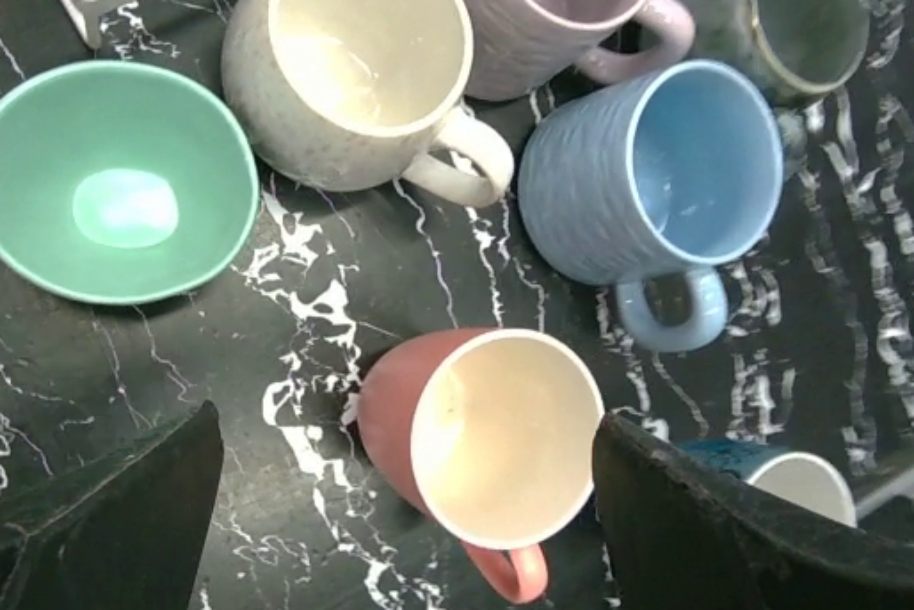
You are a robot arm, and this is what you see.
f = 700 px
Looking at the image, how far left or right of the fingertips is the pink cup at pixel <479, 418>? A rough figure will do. Right: 3 cm
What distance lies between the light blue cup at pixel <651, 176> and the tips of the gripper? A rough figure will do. 26 cm
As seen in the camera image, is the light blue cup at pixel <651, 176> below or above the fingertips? Above
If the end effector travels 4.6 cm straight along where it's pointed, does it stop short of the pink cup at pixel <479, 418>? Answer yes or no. Yes
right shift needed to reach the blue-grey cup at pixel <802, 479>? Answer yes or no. Yes
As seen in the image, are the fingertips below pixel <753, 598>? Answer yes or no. No
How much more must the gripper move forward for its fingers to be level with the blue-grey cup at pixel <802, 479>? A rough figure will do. 8 cm
